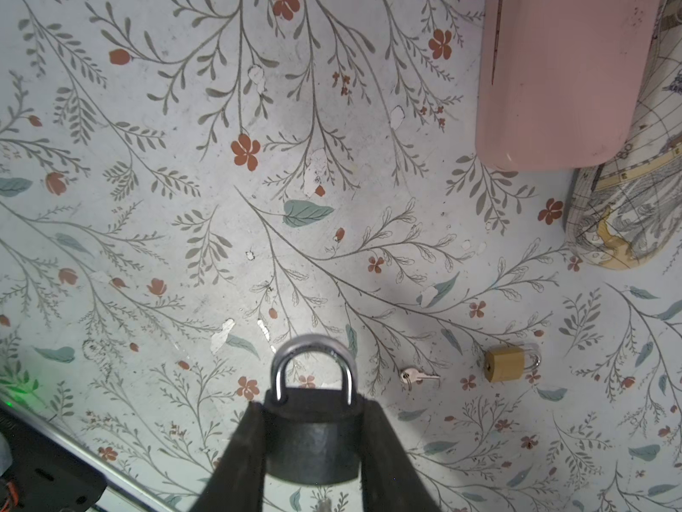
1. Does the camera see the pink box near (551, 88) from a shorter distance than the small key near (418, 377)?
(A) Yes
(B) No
A
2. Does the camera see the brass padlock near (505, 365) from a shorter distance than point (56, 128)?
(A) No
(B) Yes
A
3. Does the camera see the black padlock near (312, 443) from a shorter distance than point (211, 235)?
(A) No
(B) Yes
B
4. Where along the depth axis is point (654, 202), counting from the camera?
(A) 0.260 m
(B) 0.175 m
B
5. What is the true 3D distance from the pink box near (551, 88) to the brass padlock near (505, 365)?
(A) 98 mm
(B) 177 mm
B
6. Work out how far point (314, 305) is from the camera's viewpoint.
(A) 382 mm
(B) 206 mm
B
